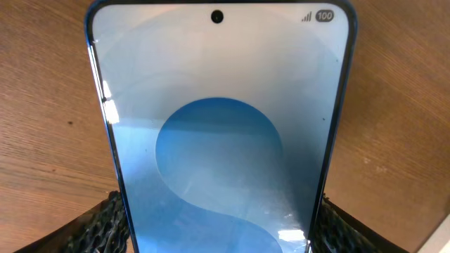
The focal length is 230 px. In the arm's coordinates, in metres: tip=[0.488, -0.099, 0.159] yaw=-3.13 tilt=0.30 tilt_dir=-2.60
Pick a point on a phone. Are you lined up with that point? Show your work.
Phone: at (221, 72)
Where the gripper would land: (223, 207)
Gap right in the image ≈ -0.004 m
Gap up in the image ≈ 0.056 m
Image right, in the arm's axes = (cos(yaw), sin(yaw)) = (cos(-3.13), sin(-3.13)) = (-1.000, -0.012)
Image up, in the arm's axes = (-sin(yaw), cos(yaw)) = (0.012, -1.000)
Move = gap right × image right + gap up × image up = -0.004 × (-1.000, -0.012) + 0.056 × (0.012, -1.000) = (0.005, -0.056) m
Target = tip + move = (0.488, -0.099) + (0.005, -0.056) = (0.493, -0.155) m
Distance to move = √(0.005² + (-0.056)²) = 0.056 m
Lined up (within 0.02 m)? 0.056 ≥ 0.02, so no
